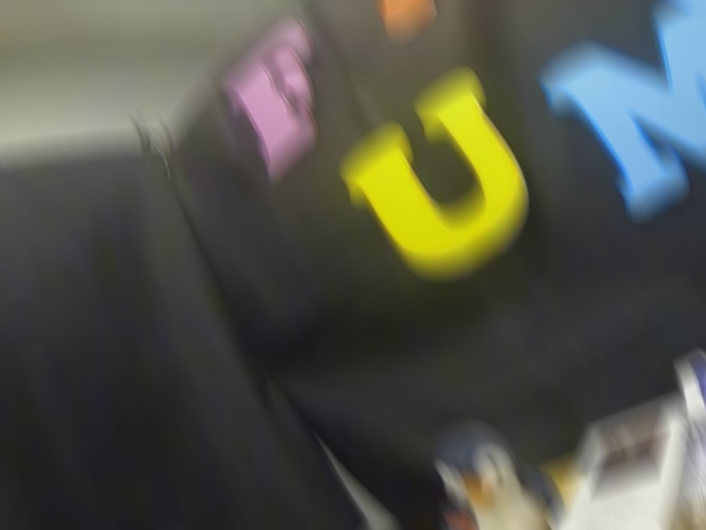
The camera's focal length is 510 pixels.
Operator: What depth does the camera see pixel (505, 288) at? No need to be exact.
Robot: About 0.90 m.
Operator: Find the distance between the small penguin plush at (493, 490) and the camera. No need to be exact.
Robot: About 0.55 m.
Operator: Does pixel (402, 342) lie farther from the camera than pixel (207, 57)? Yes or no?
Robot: No.
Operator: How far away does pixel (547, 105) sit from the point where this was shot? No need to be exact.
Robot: About 0.81 m.
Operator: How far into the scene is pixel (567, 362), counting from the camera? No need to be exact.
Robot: About 0.84 m.
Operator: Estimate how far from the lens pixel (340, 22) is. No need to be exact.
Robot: About 1.06 m.
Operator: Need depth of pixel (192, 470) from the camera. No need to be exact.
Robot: About 0.97 m.
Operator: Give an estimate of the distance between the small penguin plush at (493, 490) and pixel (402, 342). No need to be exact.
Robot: About 0.51 m.
